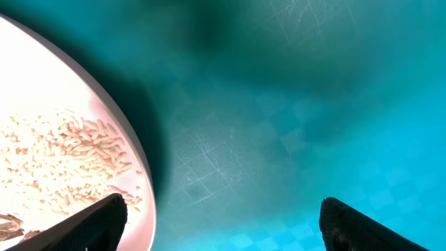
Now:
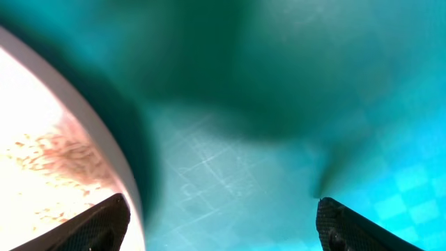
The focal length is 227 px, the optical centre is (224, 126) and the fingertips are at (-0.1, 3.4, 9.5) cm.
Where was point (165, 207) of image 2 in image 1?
[171, 191]
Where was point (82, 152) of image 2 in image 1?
[110, 142]
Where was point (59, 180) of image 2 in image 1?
[91, 164]
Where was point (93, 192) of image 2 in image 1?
[114, 176]
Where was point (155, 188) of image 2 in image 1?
[164, 174]
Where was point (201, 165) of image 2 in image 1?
[201, 156]
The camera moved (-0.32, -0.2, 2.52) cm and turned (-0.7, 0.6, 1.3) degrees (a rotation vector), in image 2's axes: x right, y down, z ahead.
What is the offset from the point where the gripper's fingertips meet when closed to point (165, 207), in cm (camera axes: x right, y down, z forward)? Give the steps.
Match in image 1: (171, 191)
Lens distortion: small
Corrected for the turn = (171, 191) rotated by (0.7, -0.6, -1.3) degrees = (170, 189)
Parallax in y = 189 − 207 = -18 px
Pixels from centre = 189 − 126 = 63 px
Depth = (focal length × move down − pixels from centre × move ahead) / parallax = (227 × (-0.2) − 63 × 2.52) / (-18) = (-45.4 − 158.76) / (-18) = -204.16 / (-18) = 11.3 cm
Right of the camera = (x − centre x) × depth / focal length = (165 − 224) × 11.3 / 227 = -2.9 cm
Down from the camera = (y − centre y) × depth / focal length = (207 − 126) × 11.3 / 227 = 4.0 cm
From the fingertips = (right, down, depth) − fingertips = (-2.9, 4.0, 11.3) − (-0.1, 3.4, 9.5) = (-2.8, 0.6, 1.8) cm
Between the fingers? maybe
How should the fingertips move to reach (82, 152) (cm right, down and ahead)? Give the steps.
Match in image 1: (110, 142)
Lens distortion: small
Corrected for the turn = (110, 142) rotated by (0.7, -0.6, -1.3) degrees = (107, 142)
Parallax in x = 107 − 82 = 25 px
Pixels from centre = 107 − 224 = -117 px
Depth = (focal length × move right − pixels from centre × move ahead) / parallax = (227 × (-0.32) − (-117) × 2.52) / 25 = (-72.64 − (-294.84)) / 25 = 222.2 / 25 = 8.9 cm
Right of the camera = (x − centre x) × depth / focal length = (82 − 224) × 8.9 / 227 = -5.6 cm
Down from the camera = (y − centre y) × depth / focal length = (152 − 126) × 8.9 / 227 = 1.0 cm
From the fingertips = (right, down, depth) − fingertips = (-5.6, 1.0, 8.9) − (-0.1, 3.4, 9.5) = (-5.5, -2.4, -0.6) cm
Between the fingers? no
